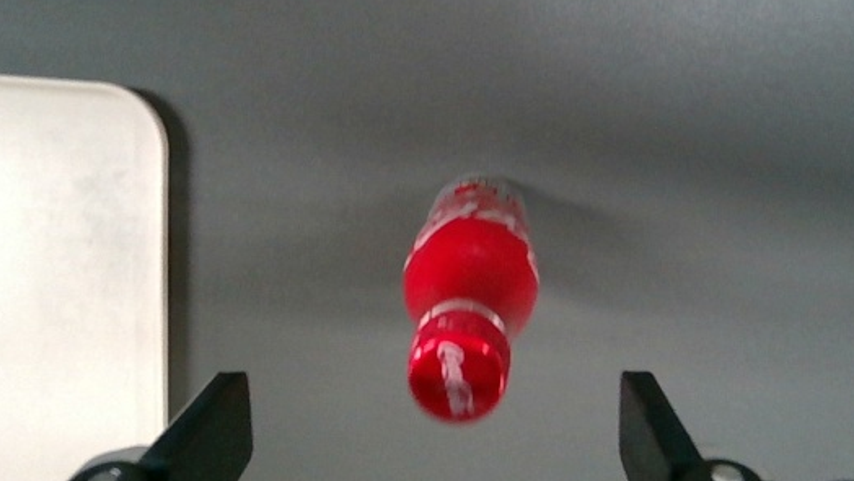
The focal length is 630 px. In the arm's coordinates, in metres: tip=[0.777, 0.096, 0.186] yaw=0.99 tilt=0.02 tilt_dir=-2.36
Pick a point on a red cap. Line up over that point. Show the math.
Red cap: pixel (462, 351)
Spot straight below the gripper: (432, 359)
Gap right in the image ≈ 0.008 m
Gap up in the image ≈ 0.003 m
Image right, in the arm's axes = (cos(yaw), sin(yaw)) = (cos(0.99), sin(0.99)) = (0.549, 0.836)
Image up, in the arm's axes = (-sin(yaw), cos(yaw)) = (-0.836, 0.549)
Move = gap right × image right + gap up × image up = 0.008 × (0.549, 0.836) + 0.003 × (-0.836, 0.549) = (0.002, 0.008) m
New position = tip + move = (0.777, 0.096) + (0.002, 0.008) = (0.779, 0.104) m
Length of the move = √(0.002² + 0.008²) = 0.008 m
Lined up before the move (within 0.02 m)? 0.008 < 0.02, so yes
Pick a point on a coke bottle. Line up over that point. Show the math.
Coke bottle: pixel (471, 278)
Spot straight below the gripper: (432, 359)
Gap right in the image ≈ 0.010 m
Gap up in the image ≈ 0.012 m
Image right, in the arm's axes = (cos(yaw), sin(yaw)) = (cos(0.99), sin(0.99)) = (0.549, 0.836)
Image up, in the arm's axes = (-sin(yaw), cos(yaw)) = (-0.836, 0.549)
Move = gap right × image right + gap up × image up = 0.010 × (0.549, 0.836) + 0.012 × (-0.836, 0.549) = (-0.005, 0.015) m
New position = tip + move = (0.777, 0.096) + (-0.005, 0.015) = (0.772, 0.111) m
Length of the move = √((-0.005)² + 0.015²) = 0.016 m
Lined up before the move (within 0.02 m)? 0.016 < 0.02, so yes
